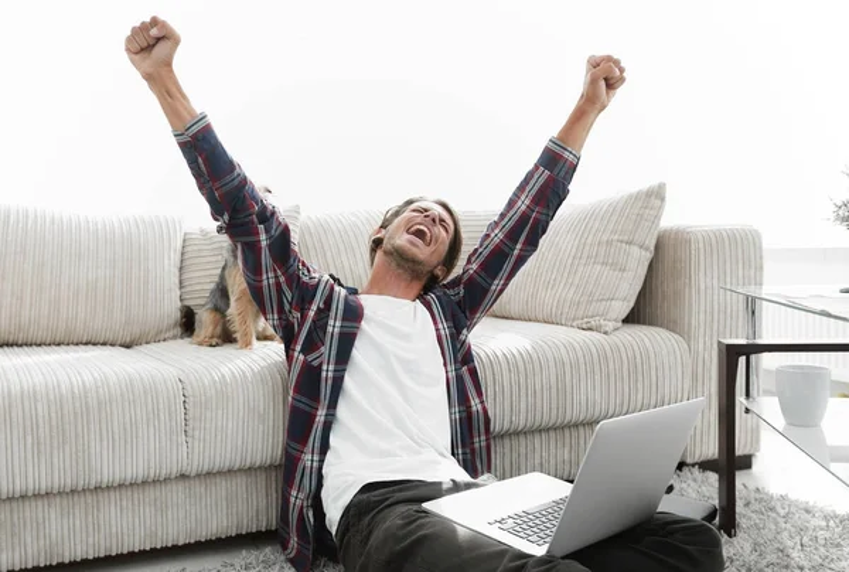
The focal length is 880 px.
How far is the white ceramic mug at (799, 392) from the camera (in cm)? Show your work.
Opposite edges: (802, 364), (802, 427)
True span ≈ 13.8 cm
Span in pixels = 427 - 364 = 63 px
Distance from the camera = focal length × true span / span in pixels = 880 × 13.8 / 63 = 192.8 cm
